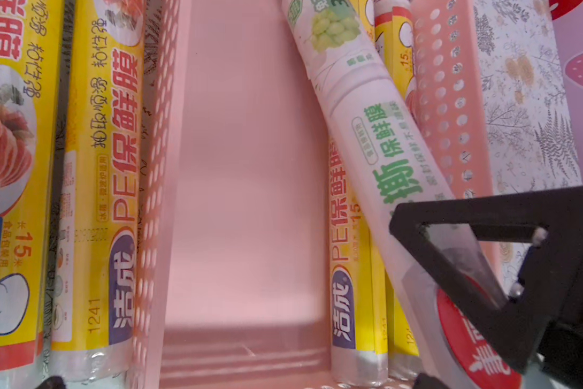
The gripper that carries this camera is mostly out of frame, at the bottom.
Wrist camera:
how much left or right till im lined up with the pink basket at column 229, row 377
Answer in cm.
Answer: Close to 1.2cm left.
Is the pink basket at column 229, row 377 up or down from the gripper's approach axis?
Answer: It's down.
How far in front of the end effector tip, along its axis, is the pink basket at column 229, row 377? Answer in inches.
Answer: 3.6in along the approach axis.
